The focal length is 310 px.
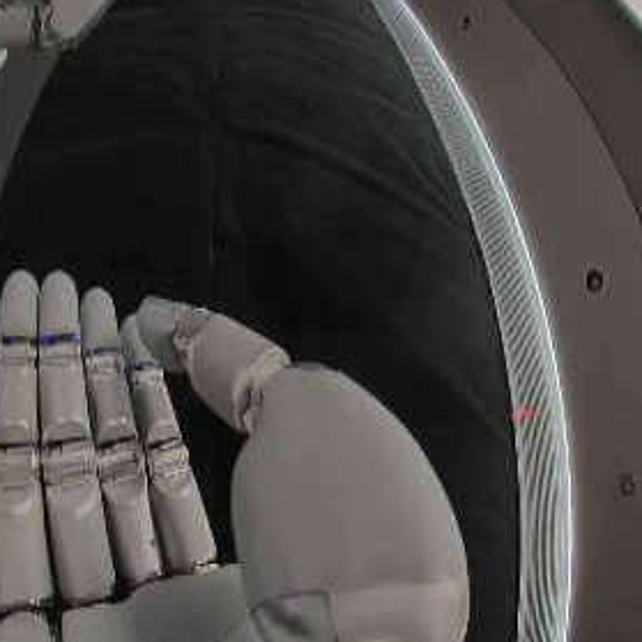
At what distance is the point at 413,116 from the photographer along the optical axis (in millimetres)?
1812

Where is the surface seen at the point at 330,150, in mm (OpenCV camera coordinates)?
(60, -533, 1194)

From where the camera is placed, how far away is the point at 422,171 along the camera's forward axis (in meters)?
1.56

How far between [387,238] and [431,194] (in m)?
0.52

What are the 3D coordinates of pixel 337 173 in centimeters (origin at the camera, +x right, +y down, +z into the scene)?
(7.8, -44.1, 115.8)

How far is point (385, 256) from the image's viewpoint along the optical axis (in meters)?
1.14

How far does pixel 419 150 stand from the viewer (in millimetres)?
1648

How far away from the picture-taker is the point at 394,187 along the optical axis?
134.2 centimetres

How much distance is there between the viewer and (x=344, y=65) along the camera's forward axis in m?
1.60

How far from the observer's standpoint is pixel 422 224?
4.447 ft

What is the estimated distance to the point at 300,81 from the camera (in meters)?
1.31

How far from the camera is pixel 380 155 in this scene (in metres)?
1.39

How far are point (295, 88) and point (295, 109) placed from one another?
14.4 cm

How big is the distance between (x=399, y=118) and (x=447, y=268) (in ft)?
2.58

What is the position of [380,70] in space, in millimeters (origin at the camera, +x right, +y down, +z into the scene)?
(468, -1300, 1869)
